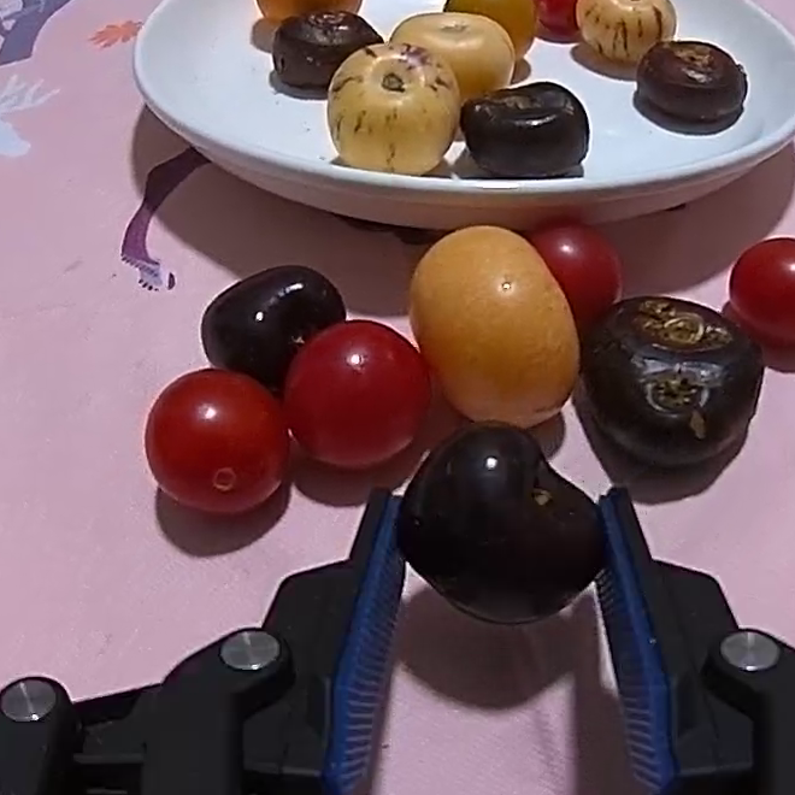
Question: Does the large dark fruit near (496, 528) have a width larger than 0.02 metres? Answer yes or no.
Answer: yes

Question: Does the yellow fruit near (490, 316) have a width larger than 0.02 metres? Answer yes or no.
Answer: yes

Question: Give me the longest visible dimension of the yellow fruit near (490, 316).
Answer: About 0.044 metres.

Question: What's the as-the-crow-flies distance from the yellow fruit near (490, 316) to the large dark fruit near (496, 528)?
Answer: Around 0.052 metres, point to point.

